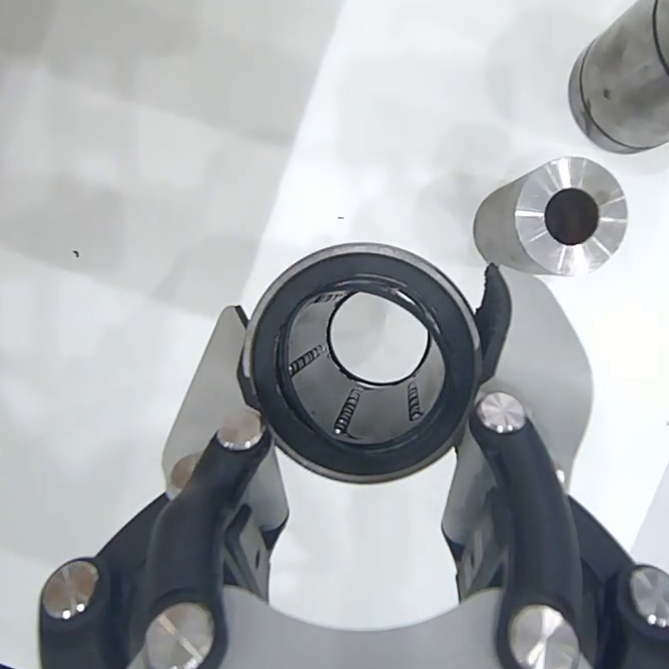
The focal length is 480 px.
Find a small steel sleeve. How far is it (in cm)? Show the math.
Pixel: (552, 226)
Edges: (526, 172), (577, 274)
Size in pixels = √((577 − 526)² + (274 − 172)²) = 114 px
Real size ≈ 3.6 cm
Depth = focal length × real size ÷ size in pixels = 480 × 3.6 ÷ 114 = 15.2 cm
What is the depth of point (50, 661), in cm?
6.3
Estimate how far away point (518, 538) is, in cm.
7.0
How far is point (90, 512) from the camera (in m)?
0.20
